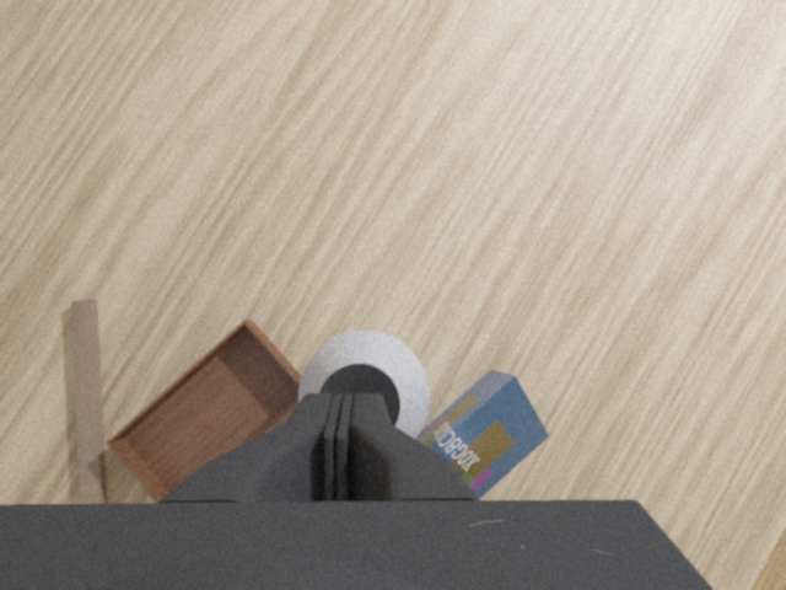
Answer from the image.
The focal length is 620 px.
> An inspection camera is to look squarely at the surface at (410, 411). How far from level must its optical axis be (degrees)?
31°
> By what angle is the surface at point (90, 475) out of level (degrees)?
0°
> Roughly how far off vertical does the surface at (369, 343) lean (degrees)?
31°
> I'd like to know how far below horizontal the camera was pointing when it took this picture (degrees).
85°
